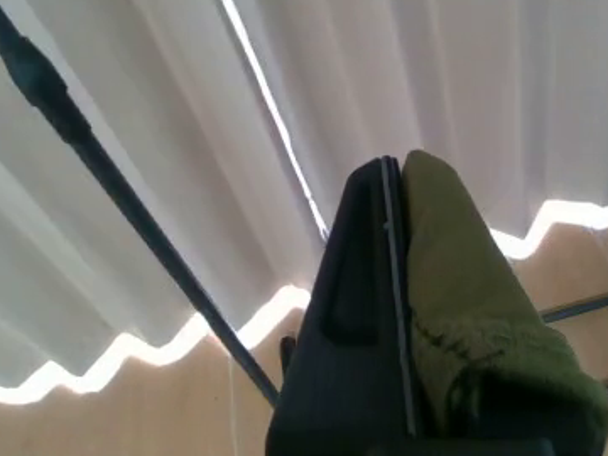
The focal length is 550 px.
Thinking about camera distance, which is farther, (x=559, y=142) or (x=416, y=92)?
(x=559, y=142)

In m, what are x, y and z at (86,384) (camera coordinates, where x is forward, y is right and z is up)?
(1.278, -0.469, -0.338)

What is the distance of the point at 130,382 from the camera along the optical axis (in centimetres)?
124.9

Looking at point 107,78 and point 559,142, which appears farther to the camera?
point 559,142

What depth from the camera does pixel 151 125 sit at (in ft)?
2.79

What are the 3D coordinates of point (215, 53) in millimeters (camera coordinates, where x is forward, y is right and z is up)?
(758, -120, 240)

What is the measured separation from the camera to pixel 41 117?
2.688ft

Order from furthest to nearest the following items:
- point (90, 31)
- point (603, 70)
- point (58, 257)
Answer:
point (58, 257) → point (603, 70) → point (90, 31)

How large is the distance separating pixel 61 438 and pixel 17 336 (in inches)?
9.02

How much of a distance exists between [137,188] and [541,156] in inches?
28.08

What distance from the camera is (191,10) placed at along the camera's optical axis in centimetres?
71.4

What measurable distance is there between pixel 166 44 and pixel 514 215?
717 mm

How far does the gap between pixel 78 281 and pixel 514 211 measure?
856 mm

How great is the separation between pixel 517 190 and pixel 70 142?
0.80 meters

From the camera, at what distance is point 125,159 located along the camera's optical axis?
2.845 ft

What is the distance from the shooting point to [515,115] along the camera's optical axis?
877mm

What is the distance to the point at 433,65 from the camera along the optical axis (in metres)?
0.82

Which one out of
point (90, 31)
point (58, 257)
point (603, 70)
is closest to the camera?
point (90, 31)

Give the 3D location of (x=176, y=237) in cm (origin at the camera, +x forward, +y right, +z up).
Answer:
(100.1, -22.1, -1.4)

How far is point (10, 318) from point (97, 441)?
30.2 centimetres

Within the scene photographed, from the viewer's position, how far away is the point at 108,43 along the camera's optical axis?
0.75 metres

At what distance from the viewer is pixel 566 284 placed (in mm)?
1074

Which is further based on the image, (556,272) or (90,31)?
(556,272)
